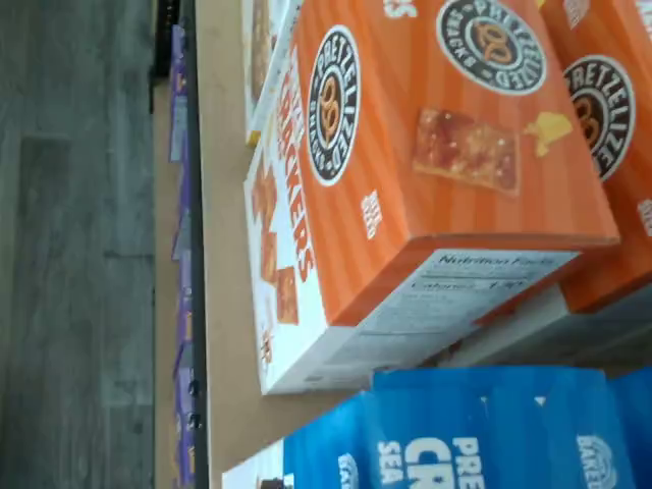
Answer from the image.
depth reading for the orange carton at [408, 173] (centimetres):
17.4
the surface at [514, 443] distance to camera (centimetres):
11.9
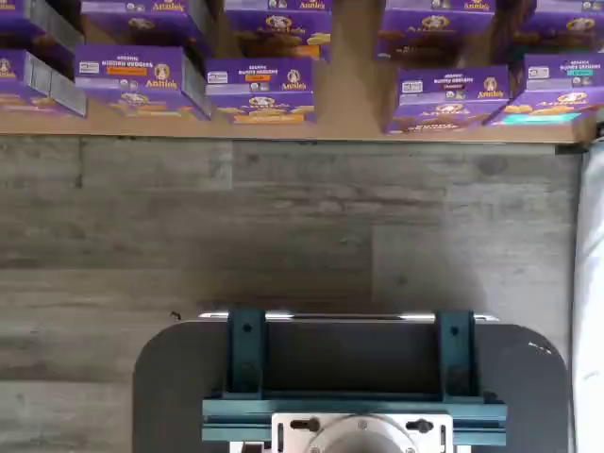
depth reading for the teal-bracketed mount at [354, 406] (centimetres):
60.0
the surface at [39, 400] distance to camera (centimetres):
100.5
